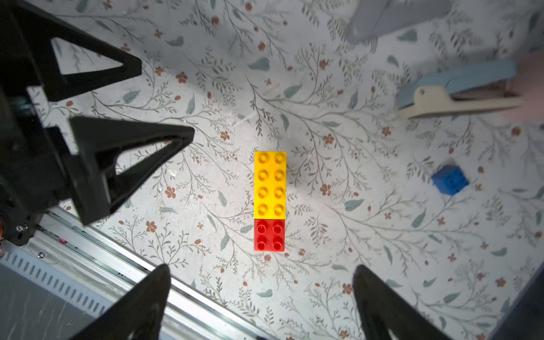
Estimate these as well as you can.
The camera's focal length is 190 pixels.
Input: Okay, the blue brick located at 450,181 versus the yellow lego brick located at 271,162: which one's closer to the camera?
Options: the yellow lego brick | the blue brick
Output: the yellow lego brick
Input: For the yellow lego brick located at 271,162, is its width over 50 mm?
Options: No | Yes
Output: No
